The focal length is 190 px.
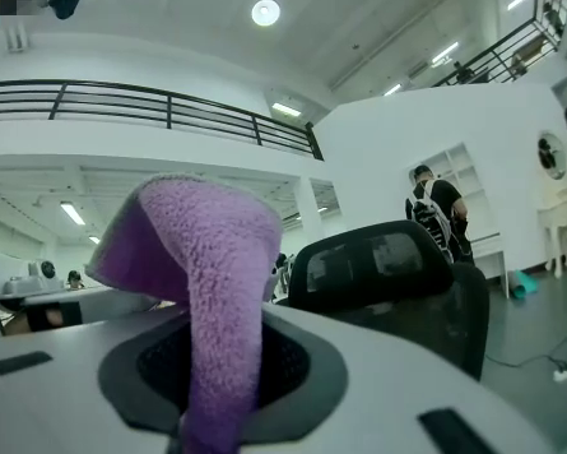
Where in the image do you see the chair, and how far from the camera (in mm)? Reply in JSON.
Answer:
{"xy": [393, 279], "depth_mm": 355}

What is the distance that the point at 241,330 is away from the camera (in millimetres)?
69

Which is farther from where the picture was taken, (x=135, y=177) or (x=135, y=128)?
(x=135, y=177)

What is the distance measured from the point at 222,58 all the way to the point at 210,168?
8.123ft

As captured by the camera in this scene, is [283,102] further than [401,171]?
Yes

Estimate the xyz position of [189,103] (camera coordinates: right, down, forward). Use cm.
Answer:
(-122.8, -171.2, 209.8)

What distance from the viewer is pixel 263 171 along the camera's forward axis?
2456 mm

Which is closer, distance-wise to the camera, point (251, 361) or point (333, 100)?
point (251, 361)

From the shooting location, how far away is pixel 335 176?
3.377m

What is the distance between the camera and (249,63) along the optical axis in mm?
3024

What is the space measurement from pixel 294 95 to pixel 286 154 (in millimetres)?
2280

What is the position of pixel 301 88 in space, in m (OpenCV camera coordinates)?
(0.582, -3.261, 4.010)

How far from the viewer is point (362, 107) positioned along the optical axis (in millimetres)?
2828

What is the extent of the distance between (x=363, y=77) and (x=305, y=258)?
265.49 inches

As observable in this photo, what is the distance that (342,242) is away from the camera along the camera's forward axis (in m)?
0.408

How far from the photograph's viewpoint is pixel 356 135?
2.988 m

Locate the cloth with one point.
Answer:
(210, 279)

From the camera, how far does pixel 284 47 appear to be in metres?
3.496

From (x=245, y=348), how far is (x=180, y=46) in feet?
13.035
